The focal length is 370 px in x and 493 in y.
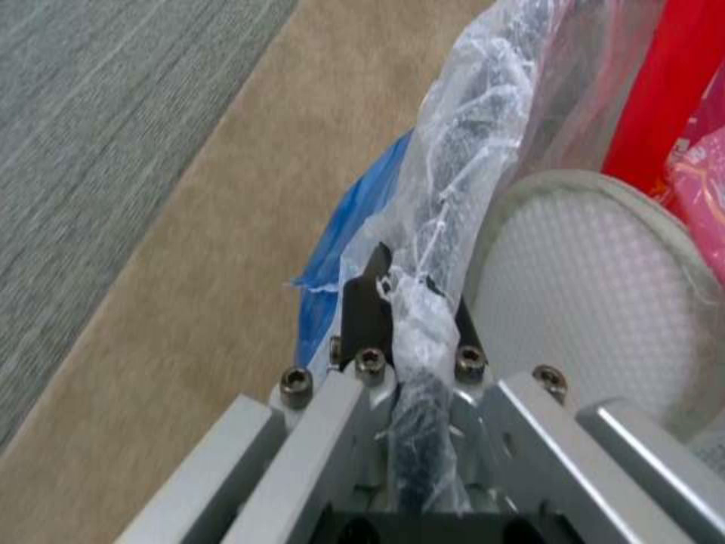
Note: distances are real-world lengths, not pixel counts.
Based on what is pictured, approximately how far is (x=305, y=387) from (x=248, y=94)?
52.5 cm

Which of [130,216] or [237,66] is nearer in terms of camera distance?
[130,216]

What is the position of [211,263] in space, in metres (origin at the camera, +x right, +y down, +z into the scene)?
(-0.177, -0.010, 0.433)

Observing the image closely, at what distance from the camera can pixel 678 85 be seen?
0.110 meters

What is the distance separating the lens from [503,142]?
10.5 cm

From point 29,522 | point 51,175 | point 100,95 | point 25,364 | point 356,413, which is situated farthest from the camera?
point 100,95

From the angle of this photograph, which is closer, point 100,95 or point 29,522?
point 29,522

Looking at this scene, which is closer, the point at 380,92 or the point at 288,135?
the point at 288,135

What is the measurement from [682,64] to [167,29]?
2.108 feet

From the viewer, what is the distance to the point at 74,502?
1.058 ft

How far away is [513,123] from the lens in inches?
4.17

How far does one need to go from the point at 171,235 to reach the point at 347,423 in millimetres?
426

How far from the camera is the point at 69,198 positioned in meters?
0.426

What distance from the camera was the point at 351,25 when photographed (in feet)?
2.153

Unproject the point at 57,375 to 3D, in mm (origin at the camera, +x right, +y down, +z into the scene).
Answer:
(-297, 73, 355)

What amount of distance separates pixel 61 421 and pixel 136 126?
0.287 m

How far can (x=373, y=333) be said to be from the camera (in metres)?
0.107

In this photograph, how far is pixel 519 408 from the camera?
7.8 cm

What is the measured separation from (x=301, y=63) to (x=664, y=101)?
0.557 m

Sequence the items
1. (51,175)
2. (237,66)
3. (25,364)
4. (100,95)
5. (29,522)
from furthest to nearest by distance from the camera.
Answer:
(237,66) > (100,95) > (51,175) > (25,364) > (29,522)

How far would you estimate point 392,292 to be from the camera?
11.3cm

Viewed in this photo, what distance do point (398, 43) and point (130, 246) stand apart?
19.92 inches

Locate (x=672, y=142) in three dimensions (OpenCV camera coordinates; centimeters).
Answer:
(10.1, -3.2, 11.9)
